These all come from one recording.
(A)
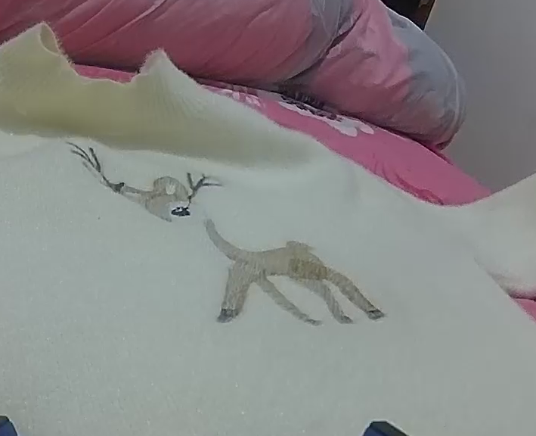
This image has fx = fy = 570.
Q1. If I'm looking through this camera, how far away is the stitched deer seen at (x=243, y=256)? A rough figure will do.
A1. About 28 cm.

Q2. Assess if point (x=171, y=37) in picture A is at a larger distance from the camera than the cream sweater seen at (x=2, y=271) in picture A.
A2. Yes

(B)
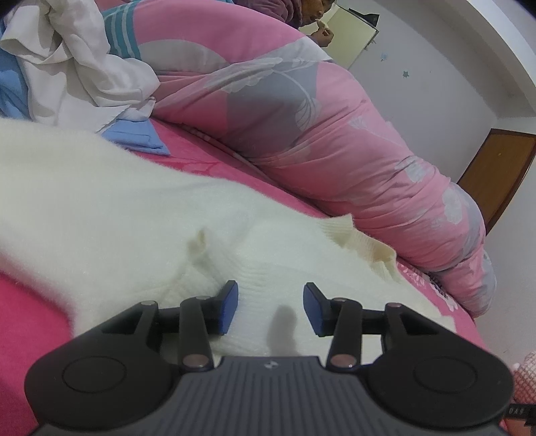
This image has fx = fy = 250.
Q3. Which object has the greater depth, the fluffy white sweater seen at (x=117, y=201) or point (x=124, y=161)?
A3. The more distant is point (x=124, y=161).

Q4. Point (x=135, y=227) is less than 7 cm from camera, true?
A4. No

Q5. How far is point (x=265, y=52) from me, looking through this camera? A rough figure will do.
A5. Somewhere near 32 cm.

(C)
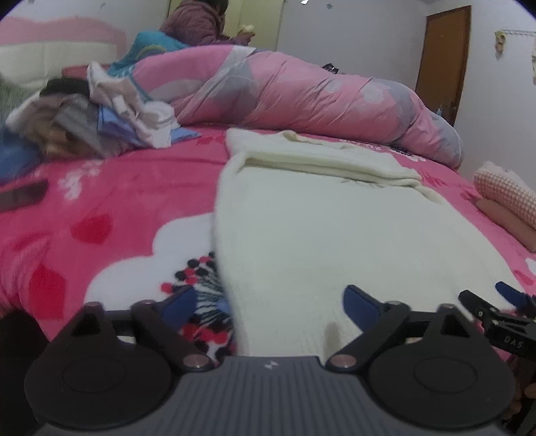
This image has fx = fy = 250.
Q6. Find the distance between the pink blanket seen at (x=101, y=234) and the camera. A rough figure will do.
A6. It's roughly 21 cm from the lens.

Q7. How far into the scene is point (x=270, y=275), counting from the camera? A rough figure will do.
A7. That's 19 cm.

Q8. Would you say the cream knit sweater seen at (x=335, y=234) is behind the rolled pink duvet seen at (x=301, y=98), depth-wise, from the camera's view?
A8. No

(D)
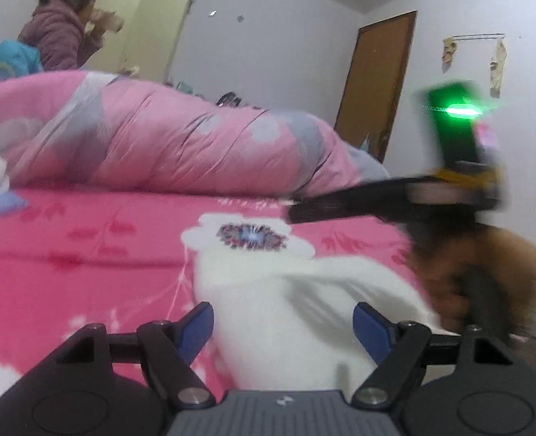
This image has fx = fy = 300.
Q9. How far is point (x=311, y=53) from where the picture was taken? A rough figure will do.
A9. Approximately 252 cm.

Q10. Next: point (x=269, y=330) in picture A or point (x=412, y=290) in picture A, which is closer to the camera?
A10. It's point (x=269, y=330) in picture A.

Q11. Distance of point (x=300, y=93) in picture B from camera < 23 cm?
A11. No

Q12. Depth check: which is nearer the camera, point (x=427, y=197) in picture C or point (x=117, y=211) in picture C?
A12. Point (x=117, y=211) in picture C, it seems.

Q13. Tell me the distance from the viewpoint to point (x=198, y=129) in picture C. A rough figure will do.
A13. It's roughly 64 cm from the lens.

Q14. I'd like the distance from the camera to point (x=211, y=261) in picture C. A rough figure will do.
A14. It's about 21 cm away.

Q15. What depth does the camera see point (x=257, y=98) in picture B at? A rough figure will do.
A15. Maybe 32 cm.

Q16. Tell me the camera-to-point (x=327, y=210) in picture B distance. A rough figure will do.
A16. Point (x=327, y=210) in picture B sits about 43 cm away.

